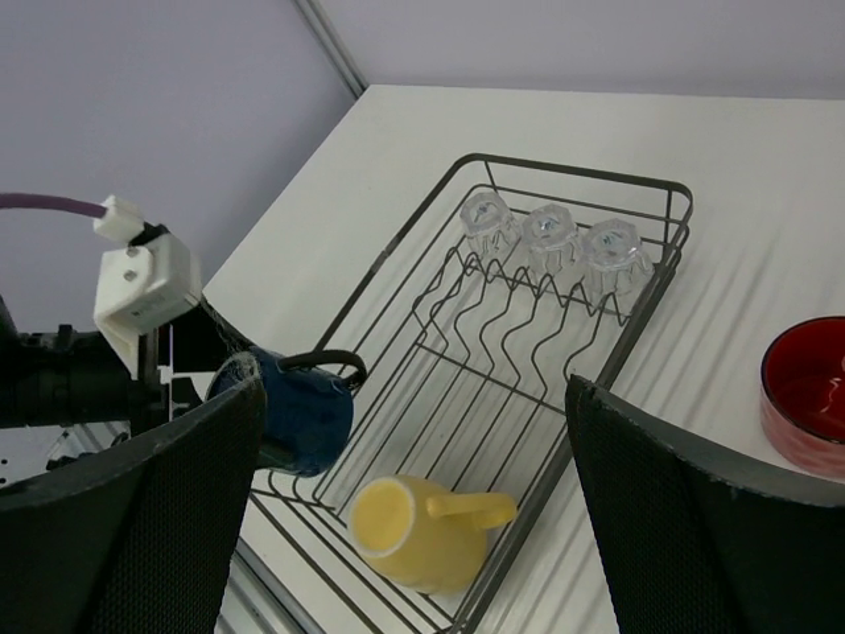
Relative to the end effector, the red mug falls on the right.
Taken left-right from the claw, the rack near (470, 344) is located 0.058 m to the right.
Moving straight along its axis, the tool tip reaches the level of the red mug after 0.127 m.
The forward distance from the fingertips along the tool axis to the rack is 0.259 m.
